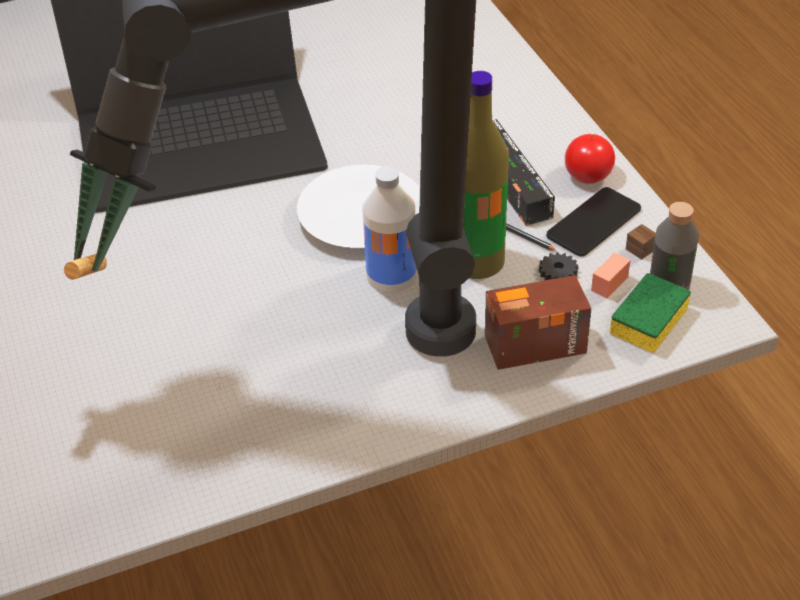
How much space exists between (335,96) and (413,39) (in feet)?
0.659

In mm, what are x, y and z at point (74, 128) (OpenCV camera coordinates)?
(-507, -267, 2029)

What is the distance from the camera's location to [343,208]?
1.867 metres

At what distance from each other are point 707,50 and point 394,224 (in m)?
1.845

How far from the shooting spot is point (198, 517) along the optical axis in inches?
58.73

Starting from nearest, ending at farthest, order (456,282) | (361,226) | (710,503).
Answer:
1. (456,282)
2. (361,226)
3. (710,503)

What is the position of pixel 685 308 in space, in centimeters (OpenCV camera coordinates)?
(37.2, 1.1, 169.5)

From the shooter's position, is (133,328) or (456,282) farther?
(133,328)

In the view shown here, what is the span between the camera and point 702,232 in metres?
2.767

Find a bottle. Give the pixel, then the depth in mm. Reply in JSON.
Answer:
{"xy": [676, 246], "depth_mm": 1660}

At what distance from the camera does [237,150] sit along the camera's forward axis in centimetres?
195.8

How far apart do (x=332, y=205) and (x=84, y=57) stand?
1.524ft

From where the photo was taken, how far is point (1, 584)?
1.435 meters

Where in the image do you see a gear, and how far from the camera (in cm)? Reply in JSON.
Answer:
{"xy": [555, 263], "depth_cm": 176.4}

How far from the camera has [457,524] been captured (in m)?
2.248

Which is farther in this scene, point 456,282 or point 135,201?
point 135,201

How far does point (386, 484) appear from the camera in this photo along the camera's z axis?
2314 millimetres

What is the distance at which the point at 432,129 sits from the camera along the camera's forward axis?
1.435 m

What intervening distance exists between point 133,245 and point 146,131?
42.5 cm
